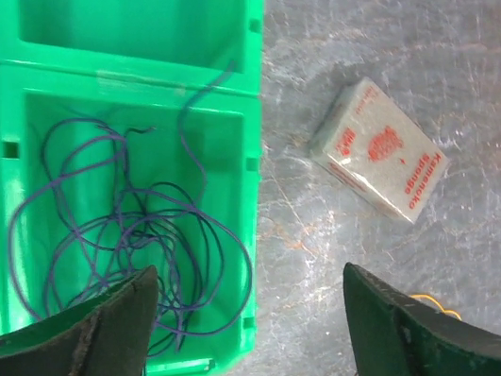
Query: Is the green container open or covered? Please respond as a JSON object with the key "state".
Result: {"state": "open"}
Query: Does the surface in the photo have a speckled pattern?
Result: Yes, the surface is grey with a speckled pattern.
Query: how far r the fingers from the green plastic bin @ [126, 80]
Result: 105 mm
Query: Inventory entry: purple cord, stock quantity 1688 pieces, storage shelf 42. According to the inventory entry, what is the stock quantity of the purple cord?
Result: 1688 pieces
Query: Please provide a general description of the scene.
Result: A green plastic container with compartments sits on a grey speckled surface, and one of its compartments holds a tangle of dark purple strands. To its right lies a pale, block-shaped object with red markings. Two dark gripper fingers are visible at the bottom of the view, and a small piece of a yellow-orange item appears near the right edge.
